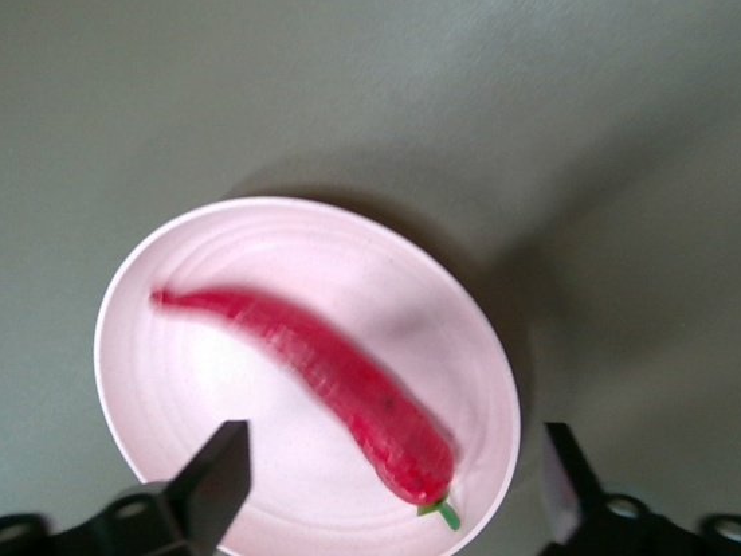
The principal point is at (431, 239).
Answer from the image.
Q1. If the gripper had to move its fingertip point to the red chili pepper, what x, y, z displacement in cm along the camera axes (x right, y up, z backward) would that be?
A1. -0.2, -2.5, -6.0

